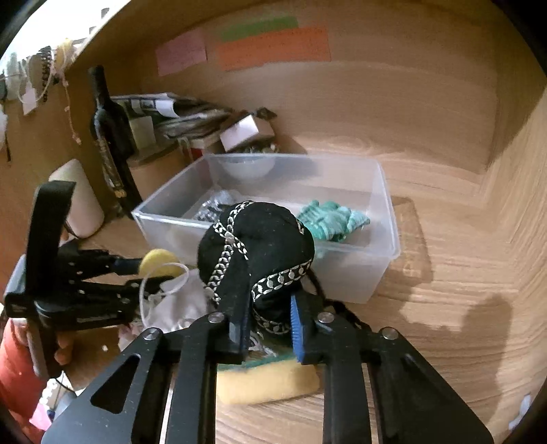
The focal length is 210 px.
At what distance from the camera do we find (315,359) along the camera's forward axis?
6.4cm

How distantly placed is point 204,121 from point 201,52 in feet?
0.602

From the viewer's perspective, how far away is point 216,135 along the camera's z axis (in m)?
0.332

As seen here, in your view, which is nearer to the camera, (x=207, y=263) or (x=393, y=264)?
(x=207, y=263)

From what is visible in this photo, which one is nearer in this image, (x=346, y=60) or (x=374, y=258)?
(x=374, y=258)

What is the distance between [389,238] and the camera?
0.135m

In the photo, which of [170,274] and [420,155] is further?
[420,155]

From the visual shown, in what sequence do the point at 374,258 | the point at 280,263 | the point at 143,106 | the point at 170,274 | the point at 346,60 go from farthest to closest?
the point at 143,106
the point at 346,60
the point at 170,274
the point at 374,258
the point at 280,263

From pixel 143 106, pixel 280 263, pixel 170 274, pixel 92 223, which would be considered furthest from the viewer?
pixel 92 223

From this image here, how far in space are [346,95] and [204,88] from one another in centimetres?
27.8

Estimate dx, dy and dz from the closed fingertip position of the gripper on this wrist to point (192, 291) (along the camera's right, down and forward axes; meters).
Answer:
(-0.059, 0.014, 0.019)

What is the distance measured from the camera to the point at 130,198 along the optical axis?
30.5 centimetres

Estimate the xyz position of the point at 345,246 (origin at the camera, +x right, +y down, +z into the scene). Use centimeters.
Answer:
(5.1, 1.3, 13.1)

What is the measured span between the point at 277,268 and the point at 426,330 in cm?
15.6

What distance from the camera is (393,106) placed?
25.1 cm

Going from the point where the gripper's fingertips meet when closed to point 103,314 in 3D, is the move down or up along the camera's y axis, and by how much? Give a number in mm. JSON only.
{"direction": "down", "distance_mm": 25}

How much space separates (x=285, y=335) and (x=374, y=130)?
33.3cm

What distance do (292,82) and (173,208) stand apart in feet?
0.910

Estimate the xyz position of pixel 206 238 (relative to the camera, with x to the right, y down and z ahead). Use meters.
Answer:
(-0.041, 0.009, 0.136)

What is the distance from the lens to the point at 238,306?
3.48 inches

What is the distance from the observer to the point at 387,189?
17.8 cm

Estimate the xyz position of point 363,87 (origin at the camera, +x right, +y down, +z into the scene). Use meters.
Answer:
(0.151, -0.219, 0.254)

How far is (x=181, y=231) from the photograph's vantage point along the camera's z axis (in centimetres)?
18.3

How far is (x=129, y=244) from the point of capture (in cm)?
27.9

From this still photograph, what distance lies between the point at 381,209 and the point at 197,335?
7.20 inches

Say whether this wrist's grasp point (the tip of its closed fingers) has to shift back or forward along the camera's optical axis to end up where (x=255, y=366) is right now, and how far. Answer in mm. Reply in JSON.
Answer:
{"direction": "back", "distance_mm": 23}

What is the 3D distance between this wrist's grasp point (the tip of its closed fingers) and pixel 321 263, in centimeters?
4.2
